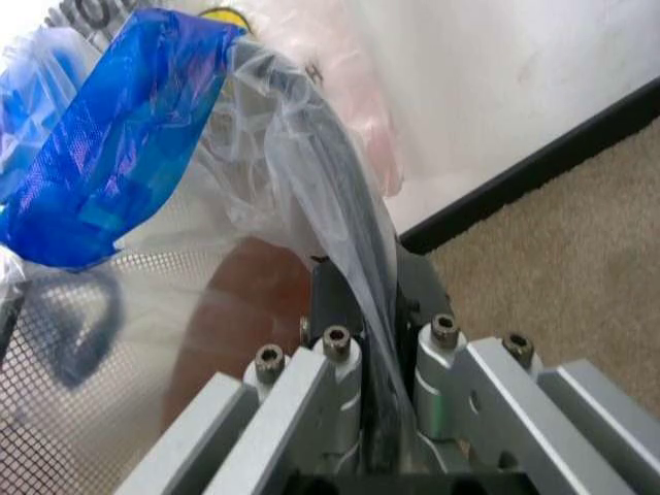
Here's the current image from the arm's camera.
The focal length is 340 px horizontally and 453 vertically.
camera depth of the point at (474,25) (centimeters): 40.4
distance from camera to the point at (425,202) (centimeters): 52.5
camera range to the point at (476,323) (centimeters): 47.4
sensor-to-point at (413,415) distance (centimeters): 9.9
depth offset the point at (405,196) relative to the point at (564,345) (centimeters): 10.9
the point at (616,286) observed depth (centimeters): 40.9
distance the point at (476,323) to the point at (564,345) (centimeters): 10.4
